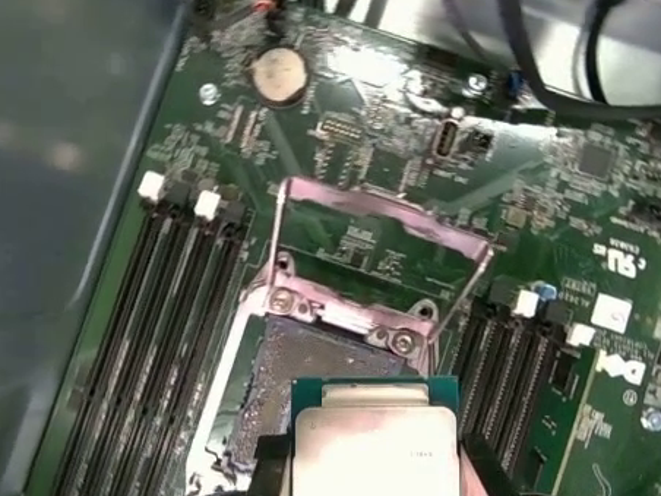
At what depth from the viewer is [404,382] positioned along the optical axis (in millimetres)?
157

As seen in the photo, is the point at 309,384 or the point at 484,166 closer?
the point at 309,384

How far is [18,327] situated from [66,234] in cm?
3.1

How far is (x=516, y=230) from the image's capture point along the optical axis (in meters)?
0.215

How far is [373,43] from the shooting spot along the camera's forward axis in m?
0.217

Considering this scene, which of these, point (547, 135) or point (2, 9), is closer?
point (2, 9)

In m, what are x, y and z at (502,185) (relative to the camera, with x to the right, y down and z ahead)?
(0.064, -0.024, 0.216)

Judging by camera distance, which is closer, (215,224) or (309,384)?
(309,384)

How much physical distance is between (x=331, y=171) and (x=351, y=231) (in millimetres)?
24

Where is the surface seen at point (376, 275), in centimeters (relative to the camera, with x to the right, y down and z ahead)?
(1.7, 1.0, 21.6)

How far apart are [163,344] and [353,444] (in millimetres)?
91

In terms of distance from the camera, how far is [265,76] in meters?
0.211

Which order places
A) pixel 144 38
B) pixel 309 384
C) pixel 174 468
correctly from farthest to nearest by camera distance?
pixel 174 468
pixel 144 38
pixel 309 384

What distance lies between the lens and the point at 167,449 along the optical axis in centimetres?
21.4

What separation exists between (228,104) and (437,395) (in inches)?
5.13

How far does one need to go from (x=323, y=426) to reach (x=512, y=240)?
0.106m

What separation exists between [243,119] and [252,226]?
40 mm

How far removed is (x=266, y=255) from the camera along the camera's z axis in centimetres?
21.6

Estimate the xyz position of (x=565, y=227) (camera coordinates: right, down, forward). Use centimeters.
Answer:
(8.8, -0.8, 21.5)

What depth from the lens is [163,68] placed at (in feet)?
0.702

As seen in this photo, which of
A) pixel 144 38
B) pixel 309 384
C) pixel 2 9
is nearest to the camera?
pixel 2 9

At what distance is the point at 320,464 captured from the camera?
150 mm

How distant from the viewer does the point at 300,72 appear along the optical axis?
0.211 m
